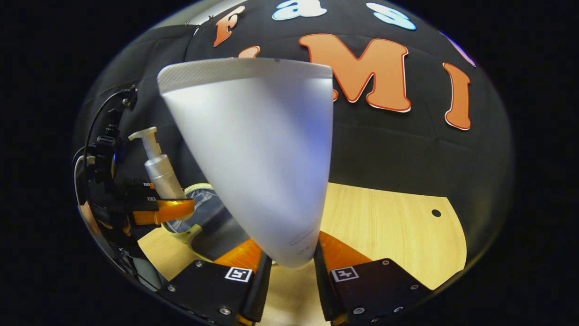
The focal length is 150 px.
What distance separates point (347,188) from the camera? 60.9 centimetres.
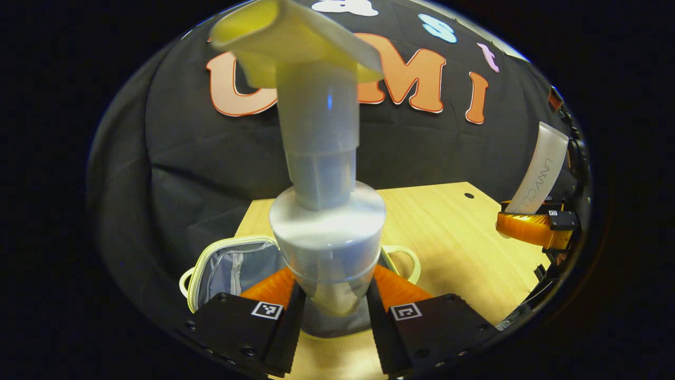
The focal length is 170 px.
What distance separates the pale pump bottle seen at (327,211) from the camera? 7.2 centimetres.
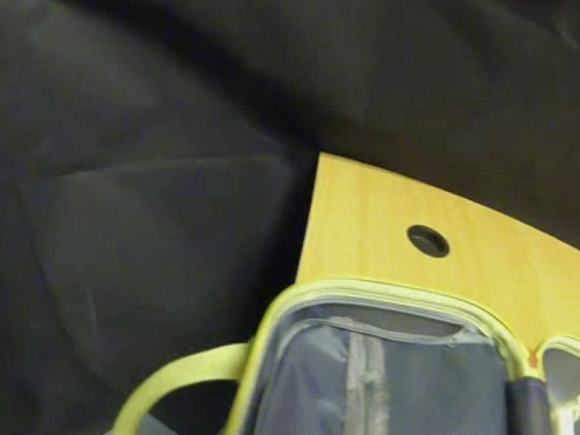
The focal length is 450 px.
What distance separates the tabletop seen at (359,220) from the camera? 50.9 centimetres.
